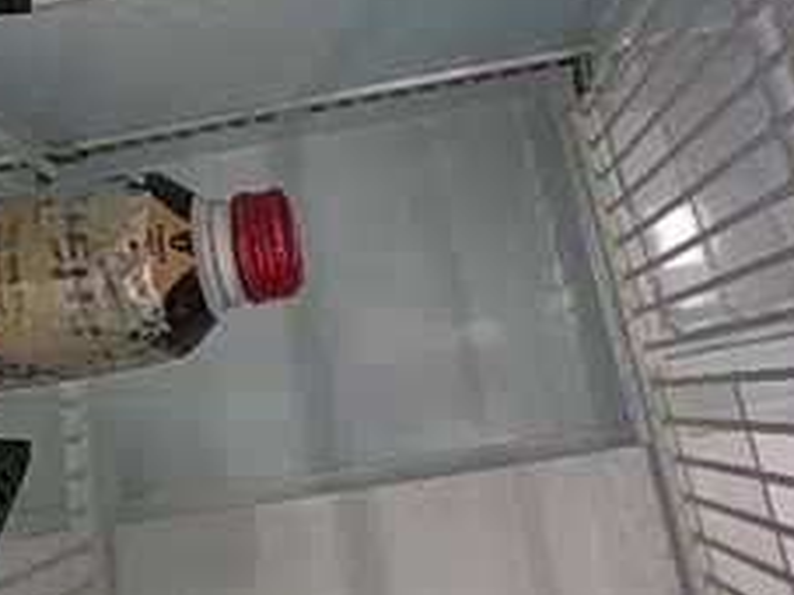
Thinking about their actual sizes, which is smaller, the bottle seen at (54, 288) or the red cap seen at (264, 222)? The red cap.
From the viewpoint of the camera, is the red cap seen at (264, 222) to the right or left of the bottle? Right.
